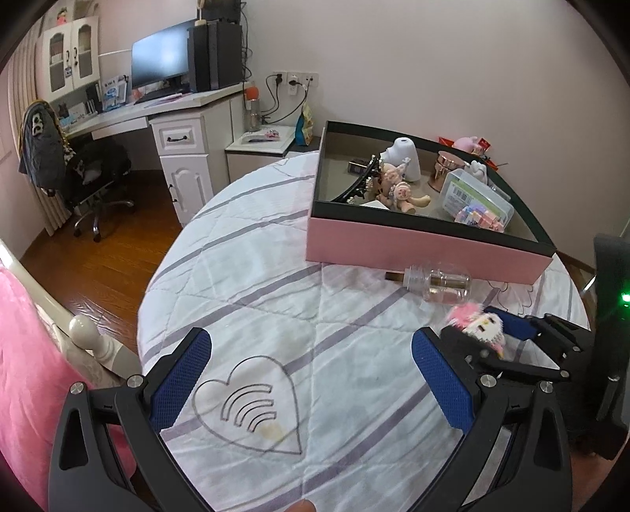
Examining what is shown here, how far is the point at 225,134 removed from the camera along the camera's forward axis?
100.4cm

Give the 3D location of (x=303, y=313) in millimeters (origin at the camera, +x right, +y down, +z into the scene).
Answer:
(-4, 38, 167)

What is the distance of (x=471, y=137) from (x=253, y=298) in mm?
1361

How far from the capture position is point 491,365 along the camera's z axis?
101 mm

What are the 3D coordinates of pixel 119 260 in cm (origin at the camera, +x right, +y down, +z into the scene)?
(-106.5, 0.9, 105.9)

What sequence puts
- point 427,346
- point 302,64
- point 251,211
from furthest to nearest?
point 302,64, point 251,211, point 427,346

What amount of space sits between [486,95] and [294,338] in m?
1.55

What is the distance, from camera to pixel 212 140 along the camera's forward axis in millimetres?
912

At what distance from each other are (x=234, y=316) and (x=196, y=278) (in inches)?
1.96

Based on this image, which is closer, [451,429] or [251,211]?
[451,429]

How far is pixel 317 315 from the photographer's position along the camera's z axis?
6.57 inches

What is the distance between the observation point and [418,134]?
1.14 metres

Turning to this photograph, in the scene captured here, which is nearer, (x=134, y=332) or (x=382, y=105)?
(x=134, y=332)

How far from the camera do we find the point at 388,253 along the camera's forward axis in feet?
0.62

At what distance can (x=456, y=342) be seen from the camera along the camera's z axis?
0.427 feet

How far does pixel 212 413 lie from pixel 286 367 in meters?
0.06

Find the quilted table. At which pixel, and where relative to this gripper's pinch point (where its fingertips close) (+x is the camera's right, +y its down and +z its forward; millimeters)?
(276,251), offset (-28, -41, 75)

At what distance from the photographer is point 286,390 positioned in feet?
0.42
